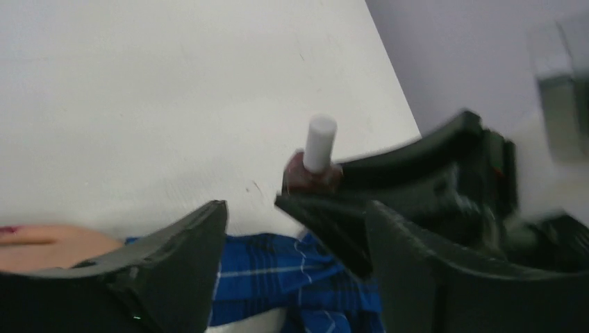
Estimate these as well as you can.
Seen from the camera, the cap at (321, 142) lies at a depth of 0.160 m.
The camera sees the point at (247, 292) at a depth of 0.338 m.
The range from the camera to the point at (123, 20) is 0.368 m.
In terms of distance to the camera, between the point at (112, 116) and the point at (392, 234) the larger belongs to the point at (112, 116).
